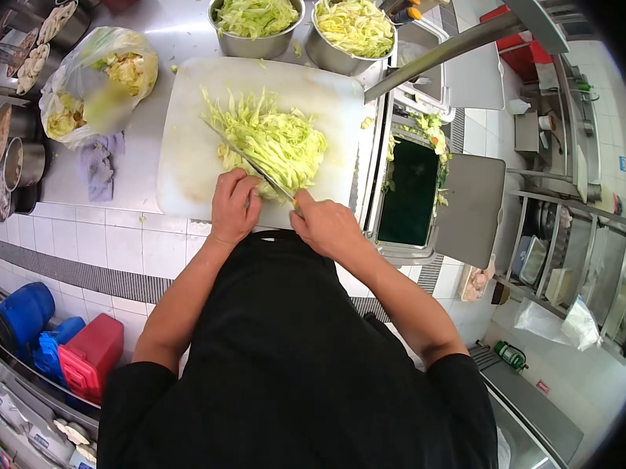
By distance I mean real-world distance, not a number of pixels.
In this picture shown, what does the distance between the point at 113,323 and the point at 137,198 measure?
4.739 feet

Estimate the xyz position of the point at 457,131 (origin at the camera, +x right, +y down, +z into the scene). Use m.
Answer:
(1.160, -0.817, 1.530)

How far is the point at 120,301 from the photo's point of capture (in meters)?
1.184

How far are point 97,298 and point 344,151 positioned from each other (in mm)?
1807

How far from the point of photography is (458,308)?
2.058m

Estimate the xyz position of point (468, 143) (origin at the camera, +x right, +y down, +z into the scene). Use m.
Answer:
(1.299, -0.752, 1.579)

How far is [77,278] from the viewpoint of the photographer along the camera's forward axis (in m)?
1.058

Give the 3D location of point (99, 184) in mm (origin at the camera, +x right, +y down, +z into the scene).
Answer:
(-453, -115, 356)

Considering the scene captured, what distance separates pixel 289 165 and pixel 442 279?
1794 millimetres

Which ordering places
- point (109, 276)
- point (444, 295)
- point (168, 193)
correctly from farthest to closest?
point (444, 295) > point (109, 276) > point (168, 193)

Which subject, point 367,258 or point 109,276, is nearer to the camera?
point 367,258

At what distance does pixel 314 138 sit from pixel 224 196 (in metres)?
0.200

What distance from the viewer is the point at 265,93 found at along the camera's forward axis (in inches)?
15.74

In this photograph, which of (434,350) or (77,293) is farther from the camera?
(77,293)

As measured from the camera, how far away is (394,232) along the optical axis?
3.311ft

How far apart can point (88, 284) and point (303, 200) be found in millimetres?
1750

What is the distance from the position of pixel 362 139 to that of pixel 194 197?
372 mm

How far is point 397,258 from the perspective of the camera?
790 millimetres

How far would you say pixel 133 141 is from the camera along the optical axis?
0.384 metres

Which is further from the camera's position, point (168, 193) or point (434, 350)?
point (168, 193)

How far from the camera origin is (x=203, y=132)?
1.292 feet

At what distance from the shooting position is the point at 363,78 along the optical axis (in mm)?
466

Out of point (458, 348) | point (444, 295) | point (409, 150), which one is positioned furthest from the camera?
point (444, 295)
